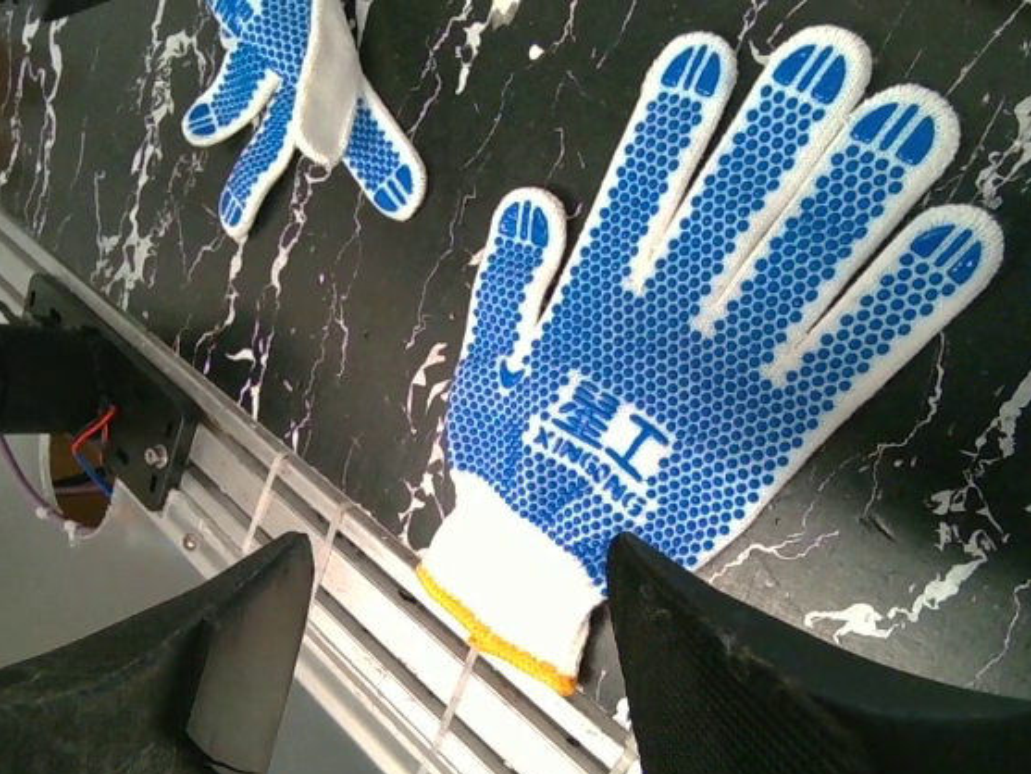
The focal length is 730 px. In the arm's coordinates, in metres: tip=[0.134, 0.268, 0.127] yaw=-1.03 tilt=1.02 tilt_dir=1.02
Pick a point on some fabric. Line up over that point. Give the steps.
Fabric: pixel (715, 328)
Going straight down, the gripper lands at: (664, 512)
Error right in the picture ≈ 0.016 m
Error up in the picture ≈ 0.058 m
Picture right, in the arm's axes = (cos(yaw), sin(yaw)) = (cos(-1.03), sin(-1.03)) = (0.515, -0.857)
Picture up, in the arm's axes = (-sin(yaw), cos(yaw)) = (0.857, 0.515)
Move = error right × picture right + error up × picture up = 0.016 × (0.515, -0.857) + 0.058 × (0.857, 0.515) = (0.058, 0.016) m
New position = tip + move = (0.134, 0.268) + (0.058, 0.016) = (0.192, 0.284) m
Length of the move = √(0.058² + 0.016²) = 0.060 m
Already lined up (within 0.02 m)? 0.060 ≥ 0.02, so no
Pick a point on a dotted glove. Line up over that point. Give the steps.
Dotted glove: pixel (291, 47)
Going straight down, the gripper lands at: (664, 512)
Error right in the picture ≈ -0.163 m
Error up in the picture ≈ 0.196 m
Picture right, in the arm's axes = (cos(yaw), sin(yaw)) = (cos(-1.03), sin(-1.03)) = (0.515, -0.857)
Picture up, in the arm's axes = (-sin(yaw), cos(yaw)) = (0.857, 0.515)
Move = error right × picture right + error up × picture up = -0.163 × (0.515, -0.857) + 0.196 × (0.857, 0.515) = (0.084, 0.241) m
New position = tip + move = (0.134, 0.268) + (0.084, 0.241) = (0.218, 0.509) m
Length of the move = √(0.084² + 0.241²) = 0.255 m
Already lined up (within 0.02 m)? 0.255 ≥ 0.02, so no
